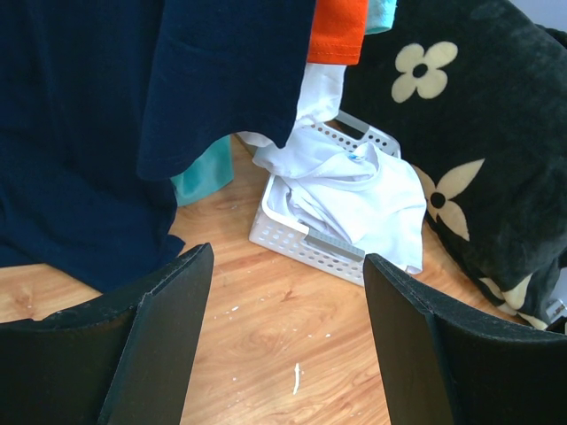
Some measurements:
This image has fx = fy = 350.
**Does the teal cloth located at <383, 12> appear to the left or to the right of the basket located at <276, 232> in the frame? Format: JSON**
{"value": "right"}

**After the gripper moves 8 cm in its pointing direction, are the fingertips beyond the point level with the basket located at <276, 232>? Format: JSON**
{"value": false}

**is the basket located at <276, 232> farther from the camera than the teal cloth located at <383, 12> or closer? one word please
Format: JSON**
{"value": "farther"}

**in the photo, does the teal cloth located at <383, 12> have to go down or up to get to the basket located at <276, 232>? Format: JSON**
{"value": "down"}

